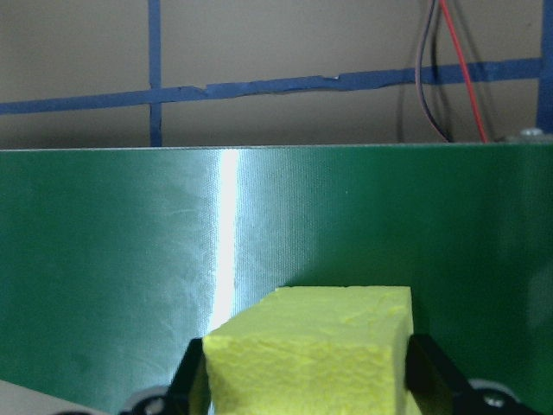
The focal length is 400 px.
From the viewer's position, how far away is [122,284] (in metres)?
0.216

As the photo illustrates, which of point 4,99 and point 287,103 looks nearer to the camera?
point 287,103

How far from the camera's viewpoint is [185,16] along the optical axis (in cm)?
27.2

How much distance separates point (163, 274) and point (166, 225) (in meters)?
0.026

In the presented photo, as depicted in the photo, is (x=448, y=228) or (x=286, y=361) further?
(x=448, y=228)

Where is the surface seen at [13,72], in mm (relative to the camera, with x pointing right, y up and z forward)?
(-226, 114, 337)

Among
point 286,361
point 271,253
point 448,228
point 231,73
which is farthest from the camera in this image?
point 231,73

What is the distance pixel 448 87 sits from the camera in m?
0.216

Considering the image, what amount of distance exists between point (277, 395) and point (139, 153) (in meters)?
0.138

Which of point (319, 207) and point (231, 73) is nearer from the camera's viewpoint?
point (319, 207)

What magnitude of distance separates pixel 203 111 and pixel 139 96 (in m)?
0.056

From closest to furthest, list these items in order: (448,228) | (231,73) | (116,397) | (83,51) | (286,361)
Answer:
(286,361) < (448,228) < (116,397) < (231,73) < (83,51)

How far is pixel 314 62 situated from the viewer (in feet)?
0.794

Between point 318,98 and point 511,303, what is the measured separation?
153 mm

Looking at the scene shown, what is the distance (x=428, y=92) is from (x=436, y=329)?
129mm

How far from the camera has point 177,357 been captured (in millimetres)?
205

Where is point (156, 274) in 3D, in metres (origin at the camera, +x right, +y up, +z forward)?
(-0.064, -0.035, 0.207)

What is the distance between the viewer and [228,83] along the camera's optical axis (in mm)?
264

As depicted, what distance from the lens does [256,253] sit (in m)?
0.184

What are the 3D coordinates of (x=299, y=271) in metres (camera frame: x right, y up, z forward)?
(0.009, -0.028, 0.177)

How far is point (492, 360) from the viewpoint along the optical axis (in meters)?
0.154

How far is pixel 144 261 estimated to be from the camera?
20.9 centimetres

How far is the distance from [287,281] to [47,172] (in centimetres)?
15.4
